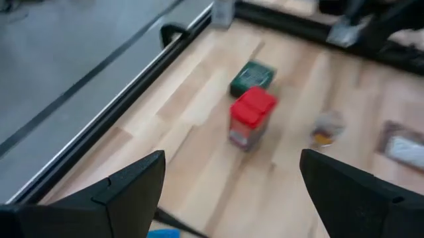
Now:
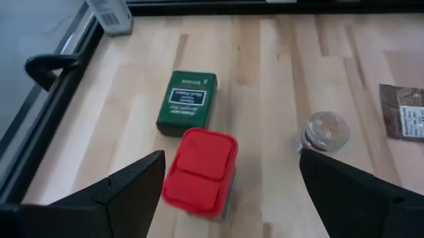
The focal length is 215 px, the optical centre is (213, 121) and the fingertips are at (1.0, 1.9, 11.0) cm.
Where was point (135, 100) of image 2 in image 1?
[217, 70]
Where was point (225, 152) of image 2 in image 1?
[269, 102]
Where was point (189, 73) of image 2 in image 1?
[258, 65]
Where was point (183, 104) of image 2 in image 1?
[248, 80]
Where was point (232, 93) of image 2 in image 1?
[281, 89]
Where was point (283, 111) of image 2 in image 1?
[310, 110]
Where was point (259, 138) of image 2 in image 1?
[287, 118]
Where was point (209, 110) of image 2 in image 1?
[264, 88]
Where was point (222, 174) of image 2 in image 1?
[264, 110]
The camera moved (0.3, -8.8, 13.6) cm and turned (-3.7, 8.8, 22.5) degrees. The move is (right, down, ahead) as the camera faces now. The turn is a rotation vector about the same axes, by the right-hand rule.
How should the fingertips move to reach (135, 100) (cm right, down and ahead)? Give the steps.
Same point in image 1: (217, 70)
Lens distortion: small
With the camera's turn undone = (217, 70) rotated by (3.7, -8.8, -22.5) degrees = (161, 63)
Disparity in y = 63 − 100 = -37 px
Pixels from centre = 63 − 121 = -58 px
Depth = (focal length × move down − pixels from centre × move ahead) / disparity = (215 × (-8.8) − (-58) × 13.6) / (-37) = (-1892 − (-788.8)) / (-37) = -1103.2 / (-37) = 29.8 cm
Right of the camera = (x − centre x) × depth / focal length = (135 − 213) × 29.8 / 215 = -10.8 cm
Down from the camera = (y − centre y) × depth / focal length = (100 − 121) × 29.8 / 215 = -2.9 cm
Offset = (right, down, depth) − fingertips = (-10.8, -2.9, 29.8) − (1.0, 1.9, 11.0) = (-11.8, -4.8, 18.8) cm
Between the fingers? no
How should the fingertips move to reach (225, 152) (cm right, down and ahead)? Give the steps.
Same point in image 1: (269, 102)
Lens distortion: small
With the camera's turn undone = (269, 102) rotated by (3.7, -8.8, -22.5) degrees = (222, 75)
Disparity in y = 75 − 152 = -77 px
Pixels from centre = 75 − 121 = -46 px
Depth = (focal length × move down − pixels from centre × move ahead) / disparity = (215 × (-8.8) − (-46) × 13.6) / (-77) = (-1892 − (-625.6)) / (-77) = -1266.4 / (-77) = 16.4 cm
Right of the camera = (x − centre x) × depth / focal length = (225 − 213) × 16.4 / 215 = 0.9 cm
Down from the camera = (y − centre y) × depth / focal length = (152 − 121) × 16.4 / 215 = 2.4 cm
Offset = (right, down, depth) − fingertips = (0.9, 2.4, 16.4) − (1.0, 1.9, 11.0) = (-0.1, 0.5, 5.4) cm
Between the fingers? no
